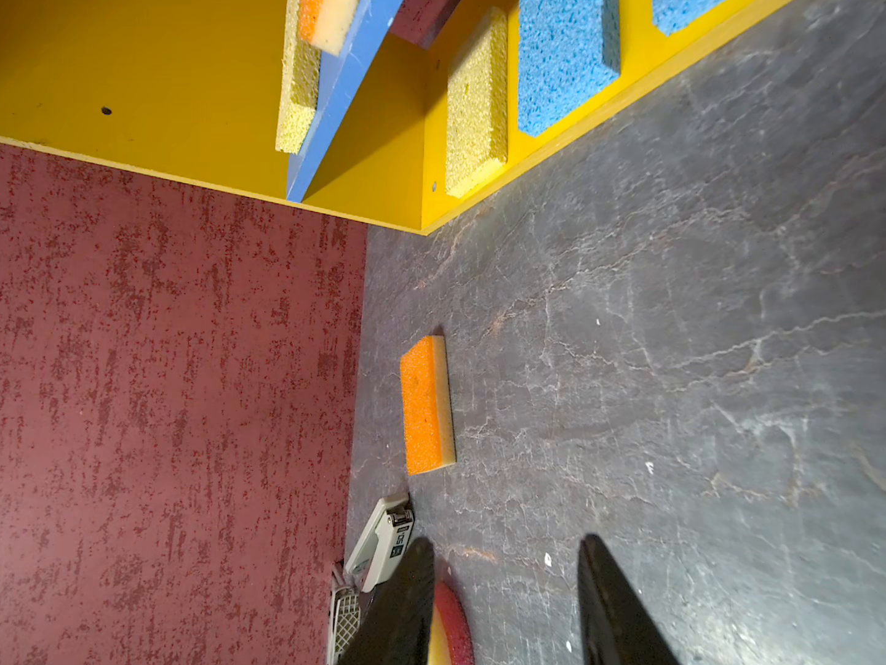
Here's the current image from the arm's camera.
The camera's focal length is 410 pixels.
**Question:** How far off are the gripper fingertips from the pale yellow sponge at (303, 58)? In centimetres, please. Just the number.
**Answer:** 29.9

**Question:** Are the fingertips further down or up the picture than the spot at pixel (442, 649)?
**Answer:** up

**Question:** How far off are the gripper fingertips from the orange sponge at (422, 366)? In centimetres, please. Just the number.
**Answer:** 32.1

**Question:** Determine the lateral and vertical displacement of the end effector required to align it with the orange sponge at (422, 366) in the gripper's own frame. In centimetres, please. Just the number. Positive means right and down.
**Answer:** (-7.7, 12.6)

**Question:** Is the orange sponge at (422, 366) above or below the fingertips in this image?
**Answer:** above

